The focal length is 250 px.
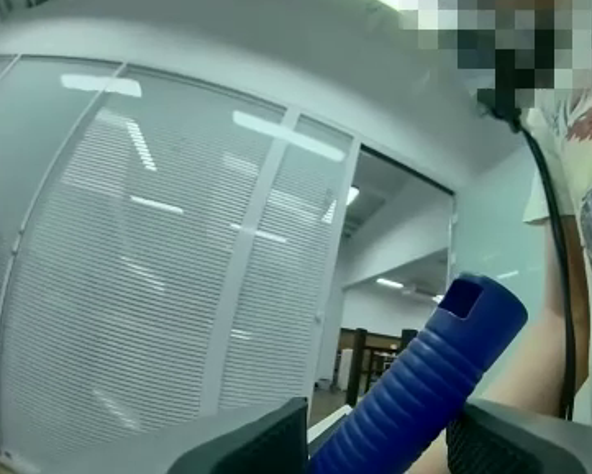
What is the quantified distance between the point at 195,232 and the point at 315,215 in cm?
65.3

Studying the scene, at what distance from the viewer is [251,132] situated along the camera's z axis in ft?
5.11

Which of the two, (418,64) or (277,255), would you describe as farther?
(418,64)

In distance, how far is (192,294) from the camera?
1214 mm

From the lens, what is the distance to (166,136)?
1.44m

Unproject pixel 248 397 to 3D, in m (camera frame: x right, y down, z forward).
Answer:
(-0.275, 0.770, 1.093)

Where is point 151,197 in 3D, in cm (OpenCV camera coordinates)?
(-76.8, -21.8, 131.9)

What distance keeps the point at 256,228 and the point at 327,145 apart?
750 mm

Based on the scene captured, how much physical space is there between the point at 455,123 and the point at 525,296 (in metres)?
1.91

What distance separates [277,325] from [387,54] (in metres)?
2.62

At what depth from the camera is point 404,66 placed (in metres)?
2.13

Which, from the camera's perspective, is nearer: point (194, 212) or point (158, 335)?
point (158, 335)

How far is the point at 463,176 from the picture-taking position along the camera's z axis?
6.088 feet

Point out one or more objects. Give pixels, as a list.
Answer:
- blue ribbed plastic grip (404,397)

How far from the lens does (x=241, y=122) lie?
1566 mm

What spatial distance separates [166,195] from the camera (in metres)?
1.34

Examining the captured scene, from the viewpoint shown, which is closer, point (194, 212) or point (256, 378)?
point (256, 378)

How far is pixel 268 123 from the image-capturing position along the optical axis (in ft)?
5.26
